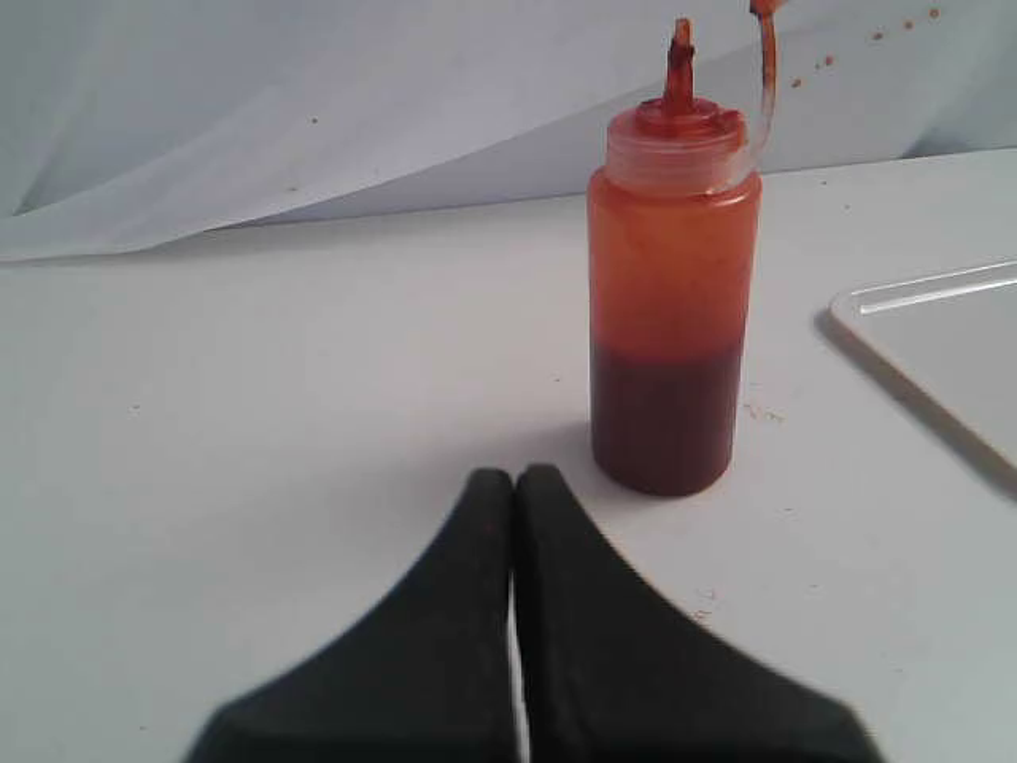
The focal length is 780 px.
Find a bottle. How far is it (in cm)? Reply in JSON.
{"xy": [672, 197], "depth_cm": 29.7}
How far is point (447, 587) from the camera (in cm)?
8.5
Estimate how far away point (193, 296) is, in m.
0.592
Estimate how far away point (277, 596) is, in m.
0.343
